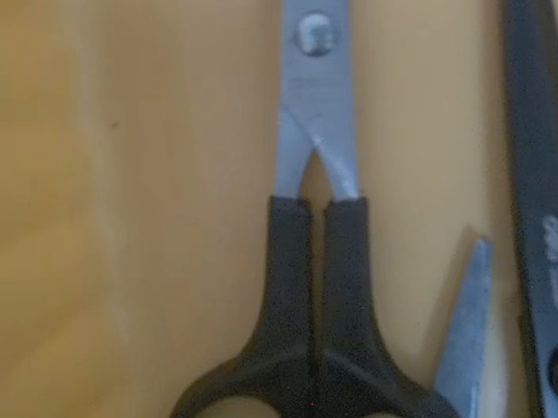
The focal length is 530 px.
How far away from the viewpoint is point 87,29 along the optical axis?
93 mm

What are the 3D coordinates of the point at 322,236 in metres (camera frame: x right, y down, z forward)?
(0.008, 0.004, 0.096)

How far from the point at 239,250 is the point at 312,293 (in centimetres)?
1.6

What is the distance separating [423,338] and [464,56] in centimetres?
4.7

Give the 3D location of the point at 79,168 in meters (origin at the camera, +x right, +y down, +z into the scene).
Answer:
(-0.034, -0.007, 0.097)

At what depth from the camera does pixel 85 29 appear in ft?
0.306

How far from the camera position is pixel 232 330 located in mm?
104

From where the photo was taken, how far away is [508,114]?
0.082 meters

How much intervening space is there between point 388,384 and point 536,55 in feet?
0.181

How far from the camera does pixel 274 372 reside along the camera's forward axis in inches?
3.69

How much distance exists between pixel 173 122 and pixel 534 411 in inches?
3.01

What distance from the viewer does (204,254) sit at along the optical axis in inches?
4.01

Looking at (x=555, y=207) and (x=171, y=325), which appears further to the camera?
(x=171, y=325)

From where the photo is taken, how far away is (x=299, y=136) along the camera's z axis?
3.53 inches

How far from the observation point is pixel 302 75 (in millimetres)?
87

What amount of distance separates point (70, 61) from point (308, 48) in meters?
0.042

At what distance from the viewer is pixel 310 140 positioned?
9.0 centimetres

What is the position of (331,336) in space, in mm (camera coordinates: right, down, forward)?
(9, 19, 91)

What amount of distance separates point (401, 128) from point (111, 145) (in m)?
0.051
